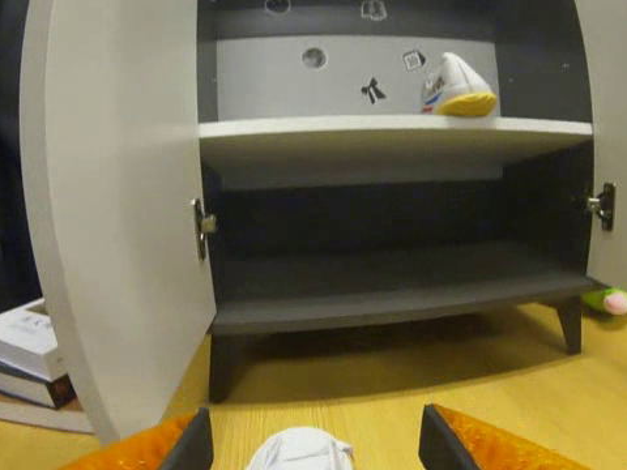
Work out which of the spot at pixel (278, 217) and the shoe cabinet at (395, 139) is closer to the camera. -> shoe cabinet at (395, 139)
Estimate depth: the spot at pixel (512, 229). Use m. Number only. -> 0.589
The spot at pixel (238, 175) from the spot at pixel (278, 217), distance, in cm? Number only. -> 9.2
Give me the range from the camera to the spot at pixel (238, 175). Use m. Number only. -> 0.586
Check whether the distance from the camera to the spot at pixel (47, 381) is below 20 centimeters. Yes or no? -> no
